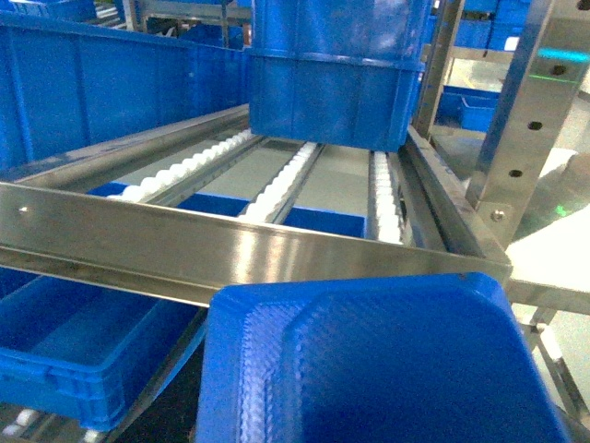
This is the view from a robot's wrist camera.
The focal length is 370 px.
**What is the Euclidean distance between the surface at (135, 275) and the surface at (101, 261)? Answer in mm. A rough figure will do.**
33

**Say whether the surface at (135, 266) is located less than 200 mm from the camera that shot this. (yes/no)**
no

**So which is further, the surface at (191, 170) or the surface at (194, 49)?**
surface at (194, 49)

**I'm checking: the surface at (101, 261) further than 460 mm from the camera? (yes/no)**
no

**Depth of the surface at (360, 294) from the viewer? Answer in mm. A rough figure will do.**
73

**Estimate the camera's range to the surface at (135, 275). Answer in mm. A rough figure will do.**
375

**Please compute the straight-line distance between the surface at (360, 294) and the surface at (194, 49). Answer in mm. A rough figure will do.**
845

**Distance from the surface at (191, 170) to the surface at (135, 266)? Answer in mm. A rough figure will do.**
228

